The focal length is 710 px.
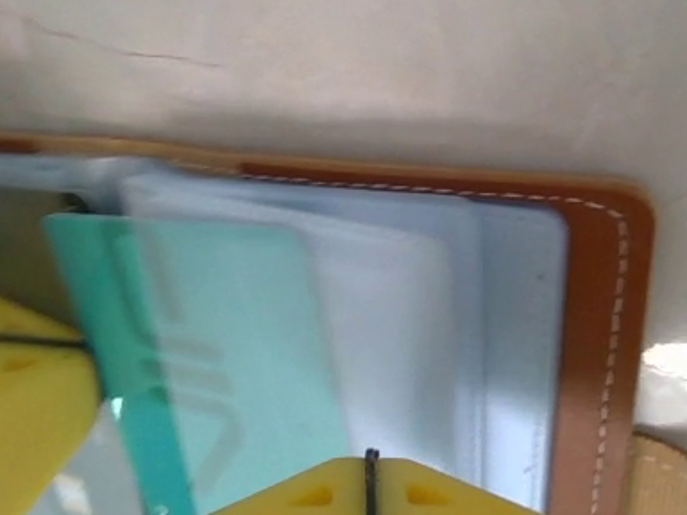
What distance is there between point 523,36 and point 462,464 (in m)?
0.063

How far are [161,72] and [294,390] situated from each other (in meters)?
0.054

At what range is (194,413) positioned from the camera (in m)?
0.124

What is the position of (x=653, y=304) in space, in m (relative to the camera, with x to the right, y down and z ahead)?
(0.042, 0.006, 0.095)

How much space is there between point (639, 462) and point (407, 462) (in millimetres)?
42

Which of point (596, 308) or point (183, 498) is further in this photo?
point (183, 498)

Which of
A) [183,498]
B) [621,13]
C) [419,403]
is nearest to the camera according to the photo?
[621,13]

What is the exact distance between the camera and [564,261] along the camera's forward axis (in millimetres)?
93

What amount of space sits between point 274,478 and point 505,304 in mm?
54

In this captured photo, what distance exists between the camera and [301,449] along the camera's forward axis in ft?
0.385

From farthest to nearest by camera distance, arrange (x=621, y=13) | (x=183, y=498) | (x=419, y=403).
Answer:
(x=183, y=498) → (x=419, y=403) → (x=621, y=13)

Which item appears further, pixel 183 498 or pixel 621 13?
pixel 183 498

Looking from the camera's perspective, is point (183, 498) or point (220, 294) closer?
point (220, 294)

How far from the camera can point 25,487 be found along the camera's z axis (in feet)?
0.390

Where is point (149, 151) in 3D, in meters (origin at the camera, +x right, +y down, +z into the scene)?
(-0.032, -0.017, 0.115)

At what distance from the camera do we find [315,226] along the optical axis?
0.099m

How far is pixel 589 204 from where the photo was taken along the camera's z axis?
0.295ft

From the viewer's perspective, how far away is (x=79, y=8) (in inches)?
4.33

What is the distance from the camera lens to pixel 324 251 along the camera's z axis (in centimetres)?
10.0

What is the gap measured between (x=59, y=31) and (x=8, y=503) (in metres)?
0.077

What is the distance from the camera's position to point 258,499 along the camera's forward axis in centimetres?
7.8

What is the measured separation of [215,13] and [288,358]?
5.3 centimetres

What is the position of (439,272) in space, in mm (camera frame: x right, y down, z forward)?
(13, 2, 95)
